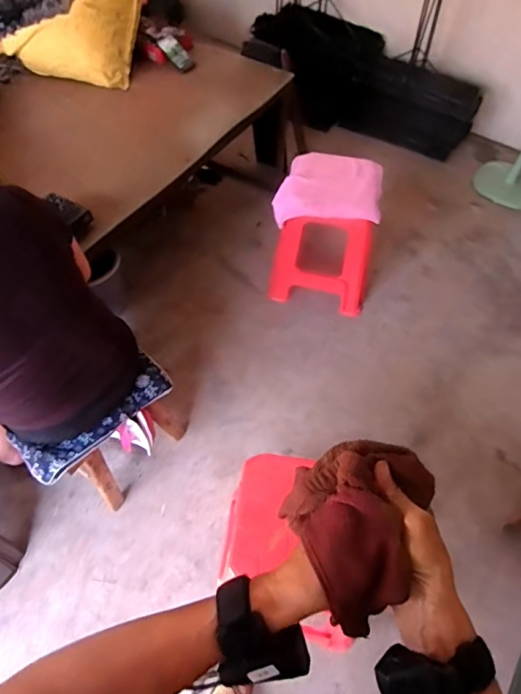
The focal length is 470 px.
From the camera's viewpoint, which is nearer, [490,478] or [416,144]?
[490,478]

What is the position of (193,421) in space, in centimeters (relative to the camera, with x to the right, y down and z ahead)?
(-21.7, 24.2, 150.7)

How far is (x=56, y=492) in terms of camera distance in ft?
4.403

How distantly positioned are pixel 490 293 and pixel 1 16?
224.2cm

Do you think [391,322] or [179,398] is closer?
[179,398]

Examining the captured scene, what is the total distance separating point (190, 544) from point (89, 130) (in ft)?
4.750

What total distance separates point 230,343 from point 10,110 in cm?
110.5

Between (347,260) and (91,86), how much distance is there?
113.9 cm

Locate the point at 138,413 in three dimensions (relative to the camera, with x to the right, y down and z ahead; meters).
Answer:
(-0.322, 0.176, 1.229)

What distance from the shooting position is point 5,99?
1.638 m

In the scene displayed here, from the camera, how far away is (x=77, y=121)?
5.479 feet

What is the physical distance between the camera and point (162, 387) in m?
1.237

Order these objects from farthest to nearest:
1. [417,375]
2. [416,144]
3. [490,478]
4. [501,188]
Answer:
[416,144], [501,188], [417,375], [490,478]

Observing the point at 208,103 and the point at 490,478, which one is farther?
the point at 208,103

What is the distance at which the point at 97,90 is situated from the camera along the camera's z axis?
1.710m

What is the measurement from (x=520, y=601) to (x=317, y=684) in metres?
0.535

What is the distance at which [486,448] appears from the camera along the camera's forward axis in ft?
4.600

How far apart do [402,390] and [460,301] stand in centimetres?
48.7

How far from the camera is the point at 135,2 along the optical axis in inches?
66.40

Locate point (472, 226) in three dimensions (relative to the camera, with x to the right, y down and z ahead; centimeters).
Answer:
(88.3, -50.1, 194.0)

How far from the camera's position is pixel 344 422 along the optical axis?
5.044 feet

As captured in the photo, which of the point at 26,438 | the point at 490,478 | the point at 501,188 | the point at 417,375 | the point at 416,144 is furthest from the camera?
the point at 416,144

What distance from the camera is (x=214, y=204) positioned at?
2034 millimetres
